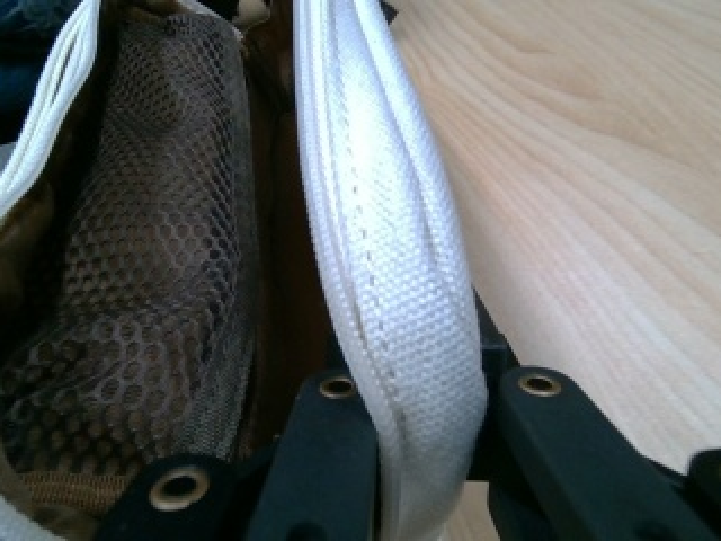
Check whether the distance from the camera to the spot at pixel <505, 249> exceeds 400 mm.
Answer:
No.
please estimate depth for the spot at pixel <343, 321>
[millimetres]
Answer:
67 mm.
How far is the spot at pixel <447, 59> from me, looking through this camera (millimetres)?
Answer:
290 mm.
If you measured from the camera, would the spot at pixel <465, 30> or the spot at pixel <622, 258> be closer?
Answer:
The spot at pixel <622, 258>.
